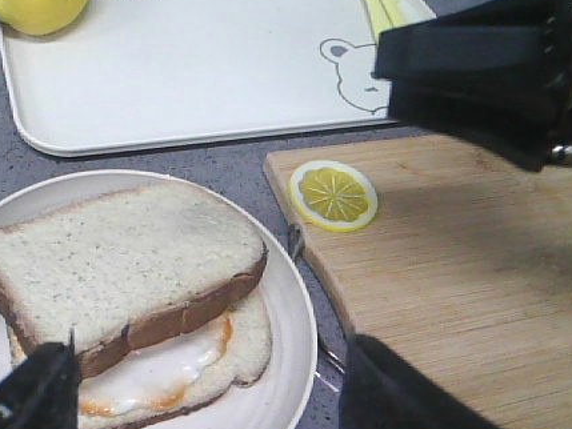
Question: Which piece, left or right, would the sandwich land in if the picture were sliced top to bottom at a point between the sandwich and the lemon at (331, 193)?
Answer: left

Question: If the image were flipped top-to-bottom, would the sandwich lie to the left or right of the lemon?
Answer: left

